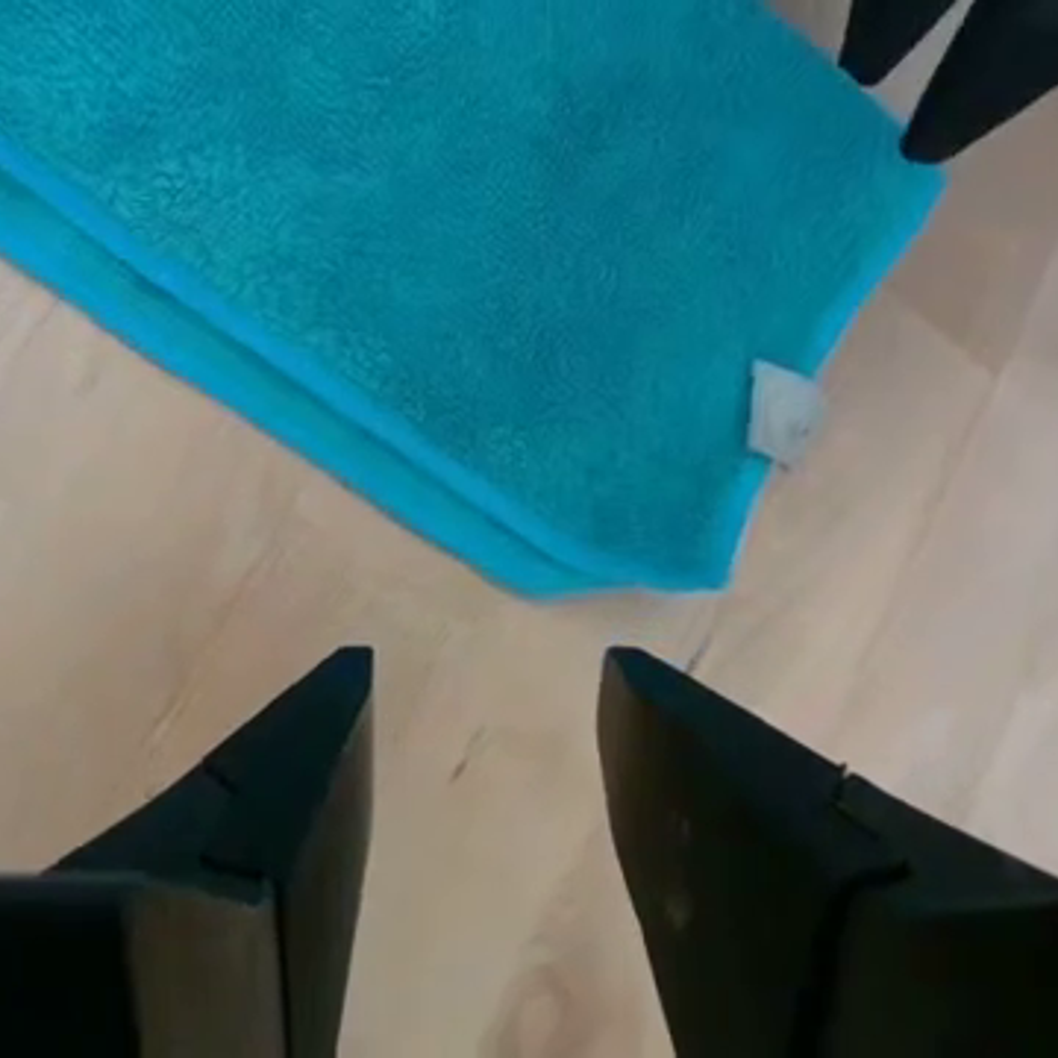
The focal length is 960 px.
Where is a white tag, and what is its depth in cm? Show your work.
Position in the image: (786, 412)
Edges: (781, 462), (787, 368)
Span in the image = sqrt((787 - 781)**2 + (462 - 368)**2) = 94 px
True span ~ 2.3 cm
Depth = focal length * true span / span in the image = 960 * 2.3 / 94 = 23.5 cm
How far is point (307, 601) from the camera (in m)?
0.20
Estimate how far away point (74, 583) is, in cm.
18.6
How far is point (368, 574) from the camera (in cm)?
20.2
